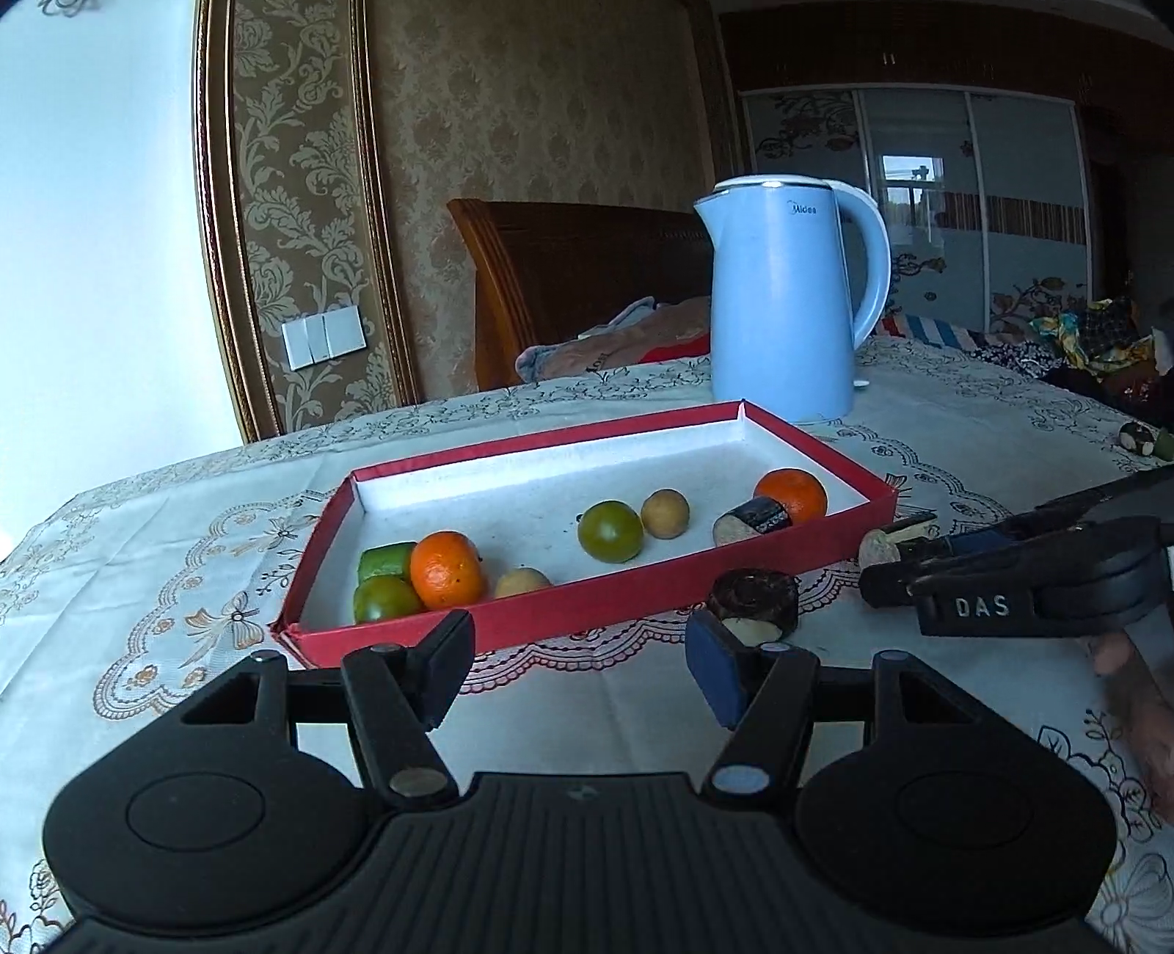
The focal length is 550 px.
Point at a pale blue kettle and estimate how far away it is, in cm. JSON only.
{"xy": [784, 329], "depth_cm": 45.9}
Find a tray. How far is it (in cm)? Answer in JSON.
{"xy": [515, 494], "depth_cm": 39.2}
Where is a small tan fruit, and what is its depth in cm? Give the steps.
Location: (666, 511)
Endpoints: (664, 489), (664, 539)
Apparent size = 539 − 489 = 50 px
Physical size ≈ 2.8 cm
Depth = focal length × physical size ÷ apparent size = 550 × 2.8 ÷ 50 = 30.8 cm
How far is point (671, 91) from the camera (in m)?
2.101
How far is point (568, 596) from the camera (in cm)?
23.2
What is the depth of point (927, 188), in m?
2.610
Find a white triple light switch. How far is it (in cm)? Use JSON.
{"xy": [323, 336], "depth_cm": 94.1}
